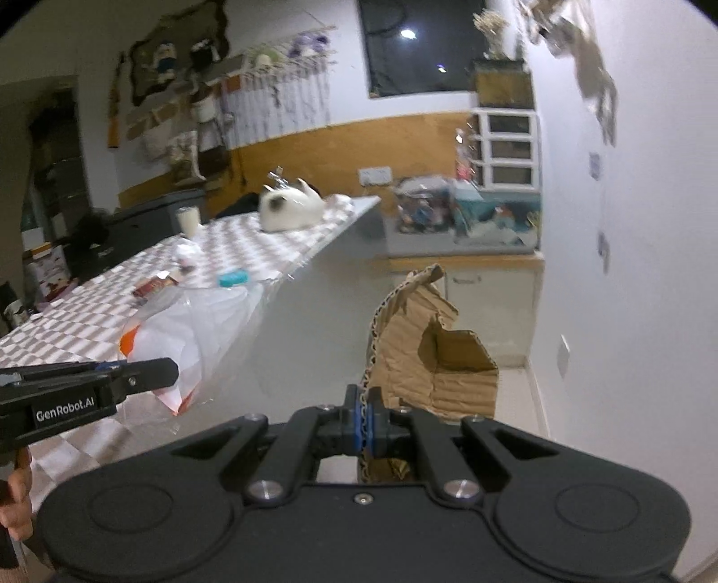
Question: From where this photo was taken, how far away is the spot at <478, 136>? Answer in a sentence.
Answer: The camera sees the spot at <478, 136> at a depth of 991 millimetres.

Question: How far away from the viewer does the spot at <139, 129> sit? Answer in a sentence.
Answer: The spot at <139, 129> lies at roughly 1781 millimetres from the camera.

Question: Where along the depth axis is the spot at <167, 251>, counting from the camera? Answer in a sentence.
Answer: Seen from the camera, the spot at <167, 251> lies at a depth of 853 millimetres.

